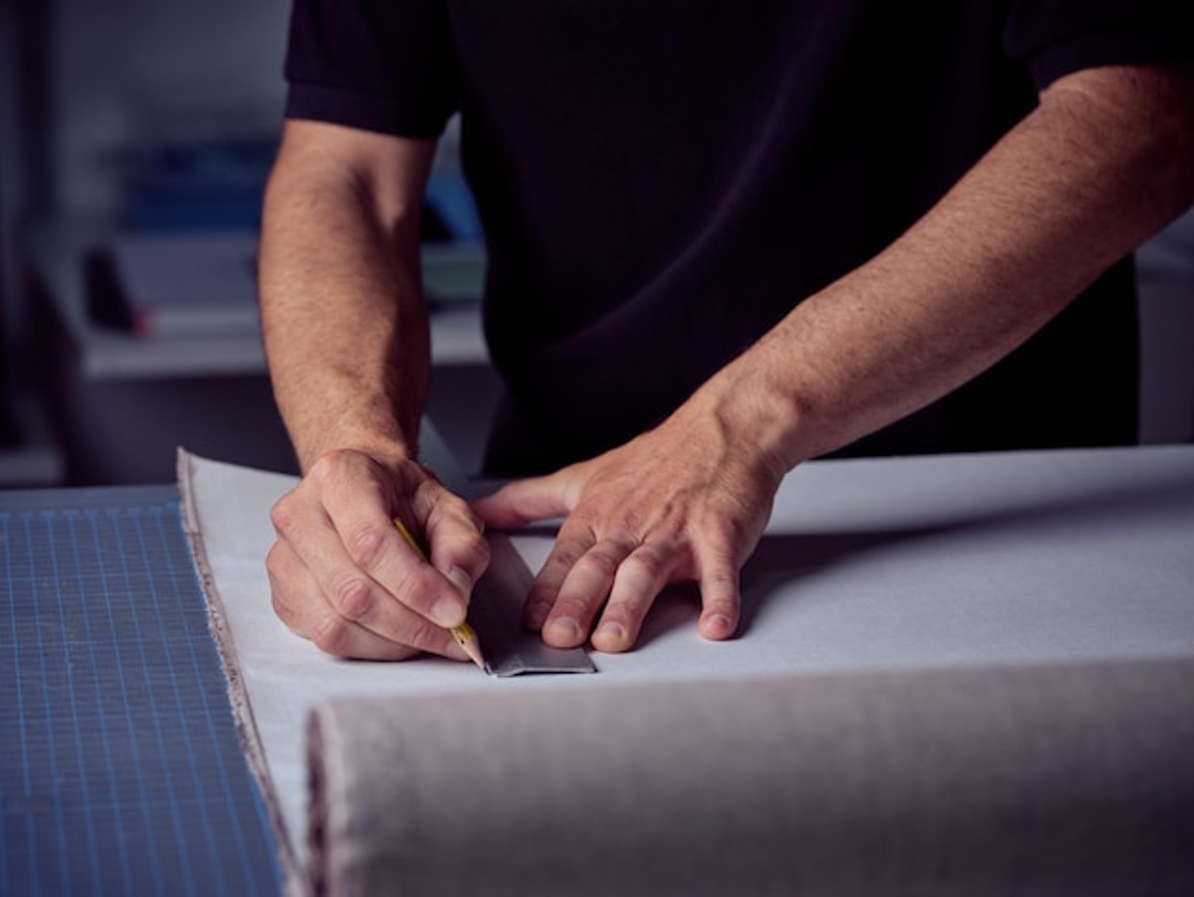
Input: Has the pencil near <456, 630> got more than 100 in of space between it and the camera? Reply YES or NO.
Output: NO
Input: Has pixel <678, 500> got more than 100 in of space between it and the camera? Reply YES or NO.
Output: NO
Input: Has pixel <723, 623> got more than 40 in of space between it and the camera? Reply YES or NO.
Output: YES
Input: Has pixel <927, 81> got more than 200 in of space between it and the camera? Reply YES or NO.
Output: NO
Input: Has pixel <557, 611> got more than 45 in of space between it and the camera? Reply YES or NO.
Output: YES
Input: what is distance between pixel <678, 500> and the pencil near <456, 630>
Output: approx. 18.2 cm
